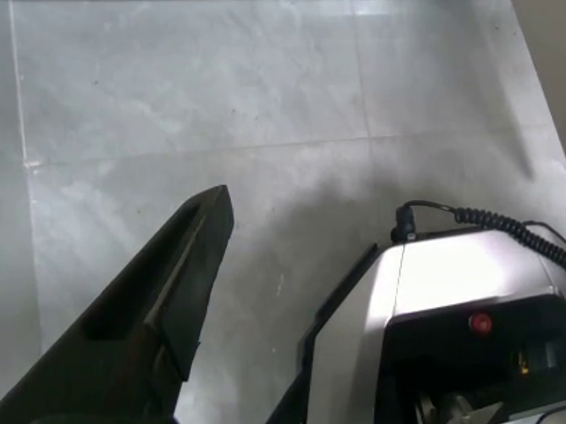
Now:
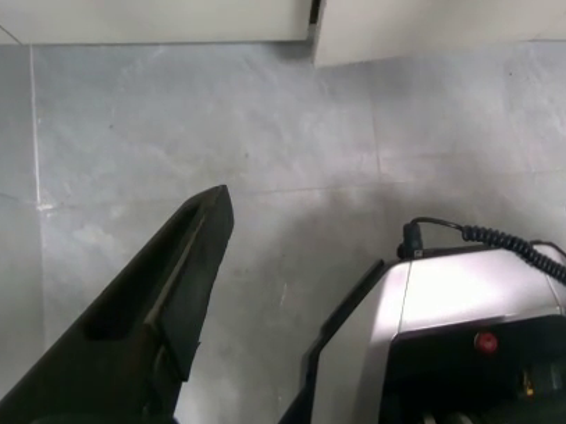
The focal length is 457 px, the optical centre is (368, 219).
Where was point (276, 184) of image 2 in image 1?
[264, 139]
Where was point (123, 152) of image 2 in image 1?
[109, 108]
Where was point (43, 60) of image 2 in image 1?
[24, 16]
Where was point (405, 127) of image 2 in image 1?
[392, 81]
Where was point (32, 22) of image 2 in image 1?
out of view
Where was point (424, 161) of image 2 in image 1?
[412, 116]
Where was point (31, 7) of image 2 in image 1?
out of view
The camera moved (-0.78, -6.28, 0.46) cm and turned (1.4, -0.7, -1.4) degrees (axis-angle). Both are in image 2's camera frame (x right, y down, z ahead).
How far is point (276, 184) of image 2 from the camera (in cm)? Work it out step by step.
Same point in image 1: (264, 139)
Lens distortion: small
With the camera's turn undone = (264, 139) rotated by (-1.4, 0.7, 1.4) degrees = (272, 148)
Parallax in y = 148 − 184 = -36 px
Pixels from centre = 148 − 219 = -71 px
Depth = (focal length × move down − pixels from centre × move ahead) ÷ parallax = (457 × (-6.28) − (-71) × 0.46) ÷ (-36) = (-2869.96 − (-32.66)) ÷ (-36) = -2837.3 ÷ (-36) = 78.8 cm
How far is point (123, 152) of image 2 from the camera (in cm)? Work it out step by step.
Same point in image 1: (109, 108)
Lens distortion: small
With the camera's turn undone = (109, 108) rotated by (-1.4, 0.7, 1.4) degrees = (120, 114)
Parallax in y = 114 − 152 = -38 px
Pixels from centre = 114 − 219 = -105 px
Depth = (focal length × move down − pixels from centre × move ahead) ÷ parallax = (457 × (-6.28) − (-105) × 0.46) ÷ (-38) = (-2869.96 − (-48.3)) ÷ (-38) = -2821.66 ÷ (-38) = 74.3 cm
